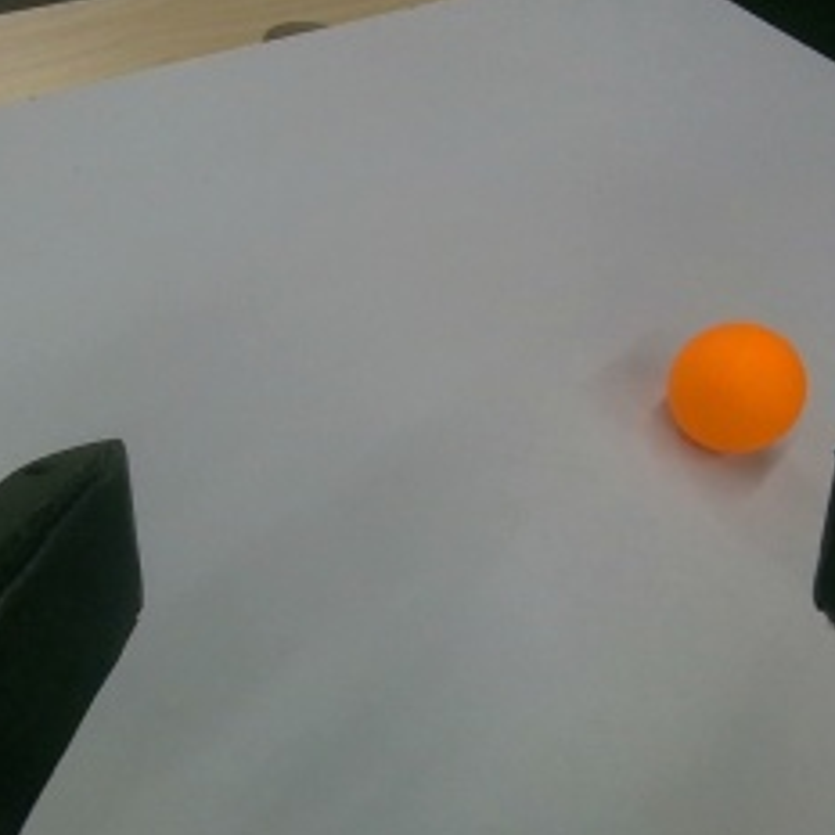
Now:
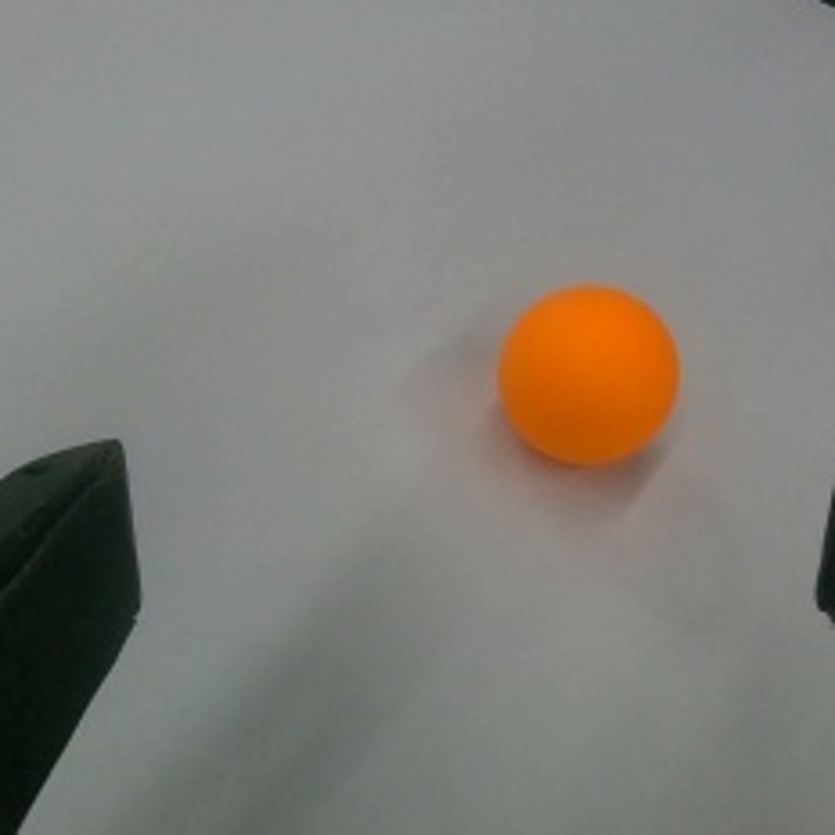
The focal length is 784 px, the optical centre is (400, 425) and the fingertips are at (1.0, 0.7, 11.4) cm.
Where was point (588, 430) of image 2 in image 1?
[739, 424]
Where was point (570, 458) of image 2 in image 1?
[718, 447]
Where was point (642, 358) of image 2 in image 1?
[780, 376]
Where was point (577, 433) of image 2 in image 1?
[730, 426]
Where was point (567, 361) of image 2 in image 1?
[727, 374]
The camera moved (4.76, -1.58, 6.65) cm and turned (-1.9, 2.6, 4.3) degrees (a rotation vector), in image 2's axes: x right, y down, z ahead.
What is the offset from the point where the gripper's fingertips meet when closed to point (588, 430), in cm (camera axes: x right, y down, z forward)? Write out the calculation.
Match in image 1: (739, 424)
Lens distortion: small
Corrected for the turn = (739, 424) rotated by (1.9, -2.6, -4.3) degrees = (696, 375)
Disparity in x = 696 - 588 = 108 px
Pixels from centre = 696 - 400 = 296 px
Depth = (focal length * move right - pixels from centre * move ahead) / disparity = (784 * 4.76 - 296 * 6.65) / 108 = (3731.84 - 1968.4) / 108 = 1763.44 / 108 = 16.3 cm
Right of the camera = (x - centre x) * depth / focal length = (588 - 400) * 16.3 / 784 = 3.9 cm
Down from the camera = (y - centre y) * depth / focal length = (430 - 425) * 16.3 / 784 = 0.1 cm
From the fingertips = (right, down, depth) - fingertips = (3.9, 0.1, 16.3) - (1.0, 0.7, 11.4) = (2.9, -0.6, 4.9) cm
Between the fingers? no
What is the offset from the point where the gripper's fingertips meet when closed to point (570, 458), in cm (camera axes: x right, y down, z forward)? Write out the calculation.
Match in image 1: (718, 447)
Lens distortion: small
Corrected for the turn = (718, 447) rotated by (1.9, -2.6, -4.3) degrees = (677, 399)
Disparity in x = 677 - 570 = 107 px
Pixels from centre = 677 - 400 = 277 px
Depth = (focal length * move right - pixels from centre * move ahead) / disparity = (784 * 4.76 - 277 * 6.65) / 107 = (3731.84 - 1842.05) / 107 = 1889.79 / 107 = 17.7 cm
Right of the camera = (x - centre x) * depth / focal length = (570 - 400) * 17.7 / 784 = 3.8 cm
Down from the camera = (y - centre y) * depth / focal length = (458 - 425) * 17.7 / 784 = 0.7 cm
From the fingertips = (right, down, depth) - fingertips = (3.8, 0.7, 17.7) - (1.0, 0.7, 11.4) = (2.8, 0.0, 6.3) cm
Between the fingers? no
